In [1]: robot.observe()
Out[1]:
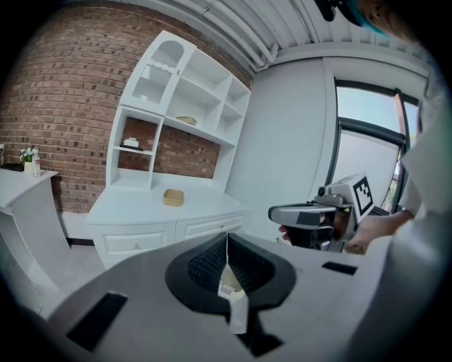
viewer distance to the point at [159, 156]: 92 cm
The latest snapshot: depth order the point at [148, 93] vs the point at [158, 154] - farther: The point at [158, 154]
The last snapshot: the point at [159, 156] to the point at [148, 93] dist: 56 cm
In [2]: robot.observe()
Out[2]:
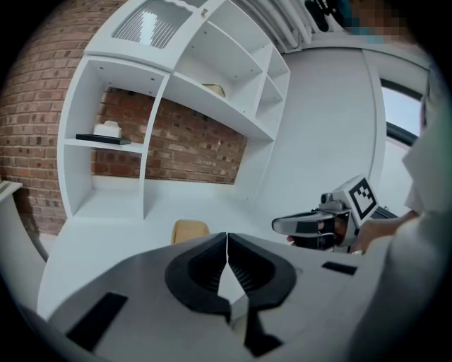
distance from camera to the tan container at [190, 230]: 36 cm
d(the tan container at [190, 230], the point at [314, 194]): 96 cm
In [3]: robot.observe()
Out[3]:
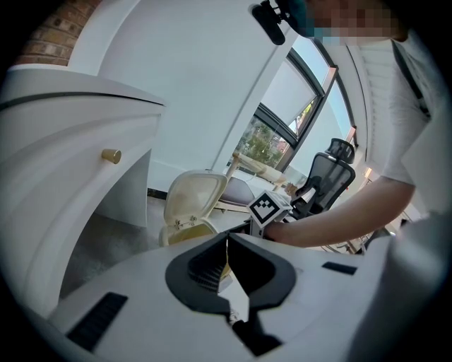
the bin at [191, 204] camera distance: 32 cm
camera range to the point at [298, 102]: 111 cm
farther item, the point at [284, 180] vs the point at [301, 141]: The point at [301, 141]
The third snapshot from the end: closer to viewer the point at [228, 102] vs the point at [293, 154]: The point at [293, 154]
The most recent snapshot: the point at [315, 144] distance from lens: 147 cm
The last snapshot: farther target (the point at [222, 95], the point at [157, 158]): The point at [157, 158]
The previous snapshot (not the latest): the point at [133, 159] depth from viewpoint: 48 cm
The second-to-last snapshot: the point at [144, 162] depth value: 28 cm
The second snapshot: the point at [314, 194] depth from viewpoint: 75 cm
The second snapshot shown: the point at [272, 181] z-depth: 103 cm
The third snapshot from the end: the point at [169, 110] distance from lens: 78 cm
